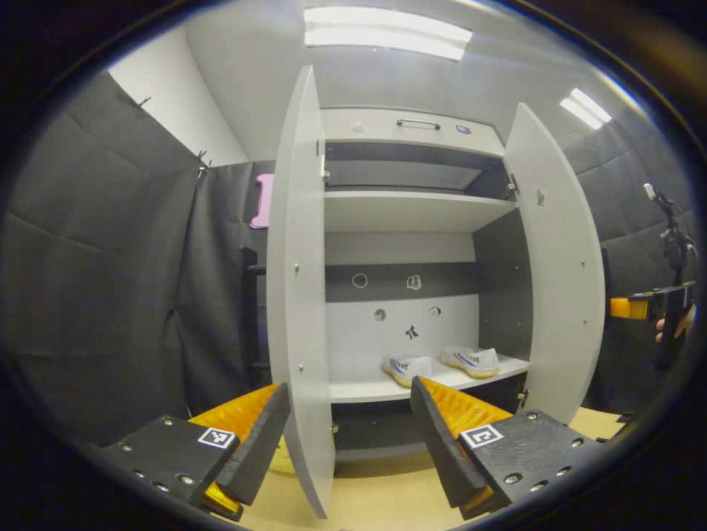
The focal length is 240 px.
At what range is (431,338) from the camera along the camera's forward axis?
2.437ft

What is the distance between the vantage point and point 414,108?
0.554 metres

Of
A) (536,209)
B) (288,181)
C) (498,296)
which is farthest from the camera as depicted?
(498,296)

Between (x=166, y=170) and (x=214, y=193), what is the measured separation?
31.5cm

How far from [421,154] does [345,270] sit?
466 millimetres

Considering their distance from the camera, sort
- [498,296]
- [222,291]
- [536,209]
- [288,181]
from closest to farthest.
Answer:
[288,181] → [536,209] → [498,296] → [222,291]

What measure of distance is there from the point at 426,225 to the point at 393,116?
0.398 m

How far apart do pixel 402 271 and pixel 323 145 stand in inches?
19.72

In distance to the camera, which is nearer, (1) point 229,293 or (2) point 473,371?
(2) point 473,371

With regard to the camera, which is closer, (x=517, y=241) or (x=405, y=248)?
(x=517, y=241)

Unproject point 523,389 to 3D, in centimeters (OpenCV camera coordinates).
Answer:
(45.2, 36.7, 41.4)

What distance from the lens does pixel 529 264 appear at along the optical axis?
486 mm

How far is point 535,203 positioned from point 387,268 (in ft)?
1.659

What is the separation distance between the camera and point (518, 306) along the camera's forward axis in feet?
1.746

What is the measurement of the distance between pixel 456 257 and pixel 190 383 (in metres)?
1.251

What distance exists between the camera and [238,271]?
932 mm

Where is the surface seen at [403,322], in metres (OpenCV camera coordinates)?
(0.167, 0.213, 0.745)

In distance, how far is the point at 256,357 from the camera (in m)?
0.853

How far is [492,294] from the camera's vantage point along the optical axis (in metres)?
0.676

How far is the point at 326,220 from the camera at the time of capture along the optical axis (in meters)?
0.668

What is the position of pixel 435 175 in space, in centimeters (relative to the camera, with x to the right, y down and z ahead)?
(27.1, -33.5, 69.3)

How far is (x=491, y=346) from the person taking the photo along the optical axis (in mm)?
653

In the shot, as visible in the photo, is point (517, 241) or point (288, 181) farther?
point (517, 241)
